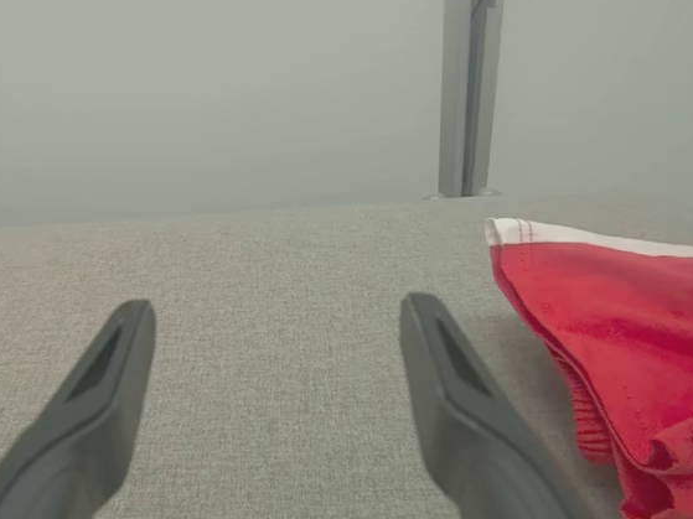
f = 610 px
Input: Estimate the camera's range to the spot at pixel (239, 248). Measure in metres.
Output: Approximately 0.443m
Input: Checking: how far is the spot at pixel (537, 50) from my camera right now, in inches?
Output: Approximately 30.2in
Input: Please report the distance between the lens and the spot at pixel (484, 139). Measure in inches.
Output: Approximately 32.1in
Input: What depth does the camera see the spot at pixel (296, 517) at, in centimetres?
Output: Approximately 24.2cm
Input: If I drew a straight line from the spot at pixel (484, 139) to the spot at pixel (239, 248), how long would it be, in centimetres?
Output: Approximately 47.3cm
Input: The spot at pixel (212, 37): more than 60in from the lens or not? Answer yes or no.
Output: No
